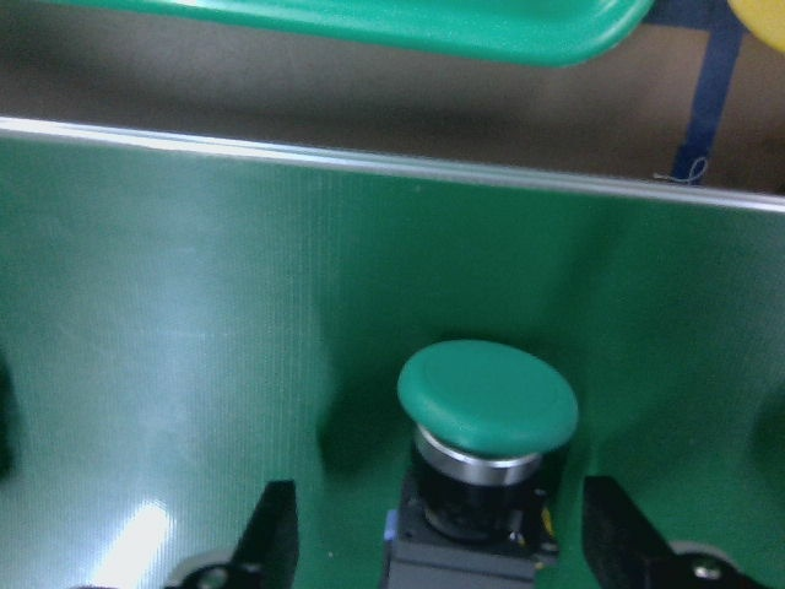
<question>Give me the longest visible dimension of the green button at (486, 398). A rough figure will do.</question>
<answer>roughly 4 cm</answer>
